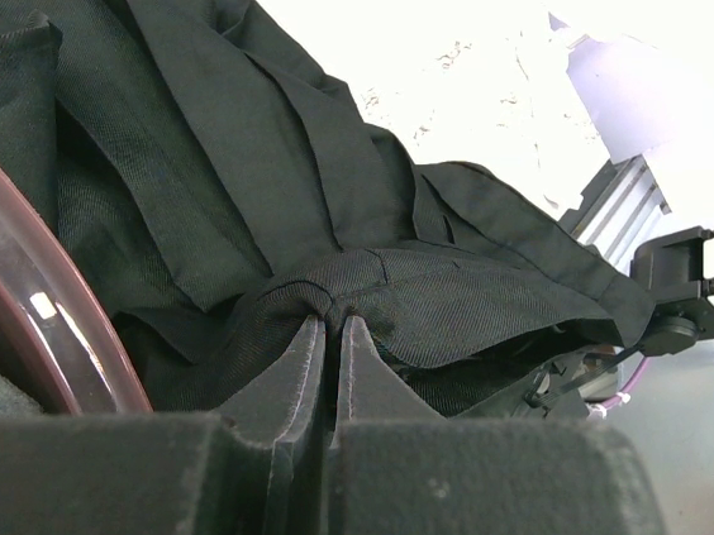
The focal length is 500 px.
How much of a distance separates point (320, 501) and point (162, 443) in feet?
0.228

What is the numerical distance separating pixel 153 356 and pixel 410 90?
32.2 centimetres

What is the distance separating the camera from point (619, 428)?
0.505m

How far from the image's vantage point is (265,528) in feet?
0.198

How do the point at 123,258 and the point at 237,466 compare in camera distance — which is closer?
the point at 237,466

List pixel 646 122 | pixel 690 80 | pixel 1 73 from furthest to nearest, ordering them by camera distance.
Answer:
pixel 646 122, pixel 690 80, pixel 1 73

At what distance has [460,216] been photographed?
356 millimetres

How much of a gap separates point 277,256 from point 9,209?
14.1 centimetres

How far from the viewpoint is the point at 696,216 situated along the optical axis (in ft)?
2.158

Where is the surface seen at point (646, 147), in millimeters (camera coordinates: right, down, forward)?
(386, -160, 651)

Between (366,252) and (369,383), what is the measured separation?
87mm

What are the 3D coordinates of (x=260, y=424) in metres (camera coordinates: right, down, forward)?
(-0.014, 0.023, 0.071)

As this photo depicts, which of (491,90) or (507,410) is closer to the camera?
(507,410)

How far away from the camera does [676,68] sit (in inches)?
22.96

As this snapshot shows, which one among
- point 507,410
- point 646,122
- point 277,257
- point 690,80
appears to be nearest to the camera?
point 277,257

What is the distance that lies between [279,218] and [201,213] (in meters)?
0.043

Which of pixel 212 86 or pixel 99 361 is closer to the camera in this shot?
pixel 99 361

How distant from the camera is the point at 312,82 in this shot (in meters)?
0.359

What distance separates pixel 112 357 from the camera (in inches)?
6.40

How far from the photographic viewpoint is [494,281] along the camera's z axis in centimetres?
18.4

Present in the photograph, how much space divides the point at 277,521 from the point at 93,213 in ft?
0.737

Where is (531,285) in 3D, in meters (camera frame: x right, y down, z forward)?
(0.068, 0.007, 0.191)

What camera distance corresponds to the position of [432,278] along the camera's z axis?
0.175 meters
